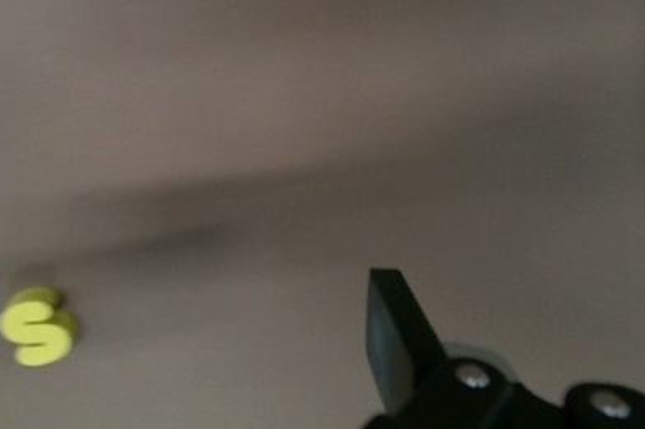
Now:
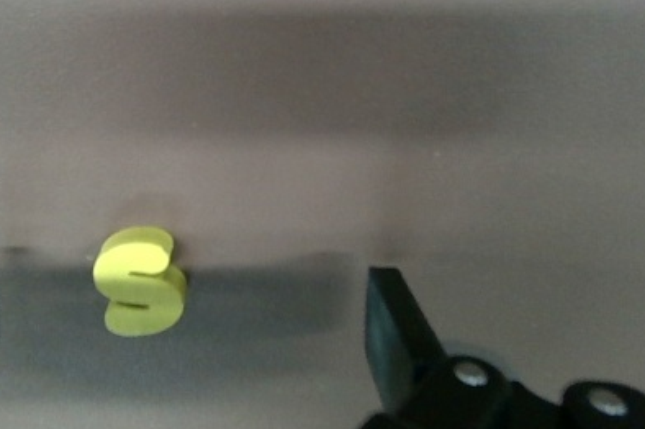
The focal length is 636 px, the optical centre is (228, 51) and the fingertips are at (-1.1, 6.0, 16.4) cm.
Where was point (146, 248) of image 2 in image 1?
[34, 305]
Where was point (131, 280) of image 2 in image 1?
[28, 327]
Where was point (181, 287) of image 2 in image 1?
[69, 325]
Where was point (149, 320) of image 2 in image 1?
[45, 352]
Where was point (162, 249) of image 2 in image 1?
[48, 304]
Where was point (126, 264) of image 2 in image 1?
[22, 317]
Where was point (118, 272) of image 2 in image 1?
[17, 323]
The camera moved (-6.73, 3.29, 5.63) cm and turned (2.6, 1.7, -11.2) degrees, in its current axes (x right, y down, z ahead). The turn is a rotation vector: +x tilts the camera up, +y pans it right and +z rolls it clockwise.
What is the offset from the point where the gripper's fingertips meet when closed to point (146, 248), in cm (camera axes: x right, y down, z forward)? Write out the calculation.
Same point in image 1: (34, 305)
Lens distortion: small
Without the rotation = (34, 305) rotated by (-2.6, -1.7, 11.2) degrees = (-41, 296)
Disparity in x = -41 − 146 = -187 px
Pixels from centre = -41 − 228 = -269 px
Depth = (focal length × move right − pixels from centre × move ahead) / disparity = (636 × (-6.73) − (-269) × 5.63) / (-187) = (-4280.28 − (-1514.47)) / (-187) = -2765.81 / (-187) = 14.8 cm
Right of the camera = (x − centre x) × depth / focal length = (146 − 228) × 14.8 / 636 = -1.9 cm
Down from the camera = (y − centre y) × depth / focal length = (248 − 51) × 14.8 / 636 = 4.6 cm
From the fingertips = (right, down, depth) − fingertips = (-1.9, 4.6, 14.8) − (-1.1, 6.0, 16.4) = (-0.8, -1.4, -1.6) cm
Between the fingers? maybe
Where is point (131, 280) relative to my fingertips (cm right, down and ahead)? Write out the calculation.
Same point in image 1: (28, 327)
Lens distortion: small
Without the rotation = (28, 327) rotated by (-2.6, -1.7, 11.2) degrees = (-51, 317)
Disparity in x = -51 − 131 = -182 px
Pixels from centre = -51 − 228 = -279 px
Depth = (focal length × move right − pixels from centre × move ahead) / disparity = (636 × (-6.73) − (-279) × 5.63) / (-182) = (-4280.28 − (-1570.77)) / (-182) = -2709.51 / (-182) = 14.9 cm
Right of the camera = (x − centre x) × depth / focal length = (131 − 228) × 14.9 / 636 = -2.3 cm
Down from the camera = (y − centre y) × depth / focal length = (280 − 51) × 14.9 / 636 = 5.4 cm
From the fingertips = (right, down, depth) − fingertips = (-2.3, 5.4, 14.9) − (-1.1, 6.0, 16.4) = (-1.2, -0.6, -1.5) cm
Between the fingers? yes
